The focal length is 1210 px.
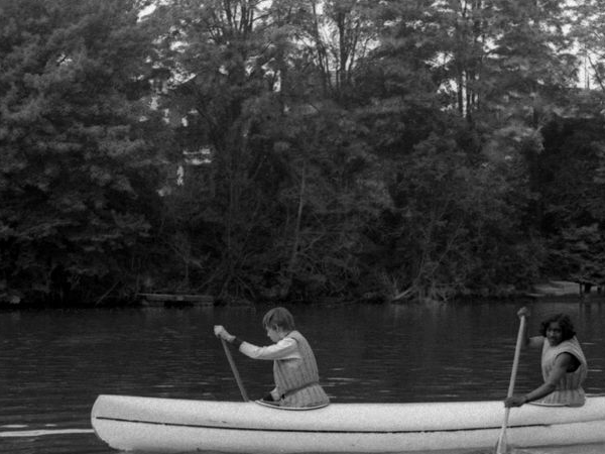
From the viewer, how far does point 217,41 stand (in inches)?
1803

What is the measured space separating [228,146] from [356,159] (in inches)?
200

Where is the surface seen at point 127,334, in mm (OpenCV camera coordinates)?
(-4249, 2614, 29781)

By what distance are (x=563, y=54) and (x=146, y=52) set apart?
1898 cm

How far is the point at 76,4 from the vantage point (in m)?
40.4

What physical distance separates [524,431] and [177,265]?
31.3 meters

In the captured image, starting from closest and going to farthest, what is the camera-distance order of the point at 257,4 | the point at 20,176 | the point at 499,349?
1. the point at 499,349
2. the point at 20,176
3. the point at 257,4

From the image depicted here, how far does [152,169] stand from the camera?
4115 centimetres

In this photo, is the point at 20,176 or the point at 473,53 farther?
the point at 473,53

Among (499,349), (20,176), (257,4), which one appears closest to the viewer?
(499,349)

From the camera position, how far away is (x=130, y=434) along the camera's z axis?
1298 cm

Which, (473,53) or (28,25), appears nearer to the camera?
(28,25)

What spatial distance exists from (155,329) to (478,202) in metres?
20.2

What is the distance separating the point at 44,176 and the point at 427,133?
1691cm

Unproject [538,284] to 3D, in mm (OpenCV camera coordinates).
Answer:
(9886, 2381, 50352)

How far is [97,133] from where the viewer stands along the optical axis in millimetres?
38391

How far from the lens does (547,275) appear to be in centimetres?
5111

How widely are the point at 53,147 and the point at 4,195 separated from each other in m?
2.55

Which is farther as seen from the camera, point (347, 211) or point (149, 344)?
point (347, 211)

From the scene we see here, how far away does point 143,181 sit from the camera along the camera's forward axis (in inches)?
1653

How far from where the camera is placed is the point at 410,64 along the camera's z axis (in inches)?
1906

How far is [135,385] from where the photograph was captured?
19.3 metres

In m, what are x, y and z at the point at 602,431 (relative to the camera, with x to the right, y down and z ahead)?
(3.37, 2.29, 13.45)
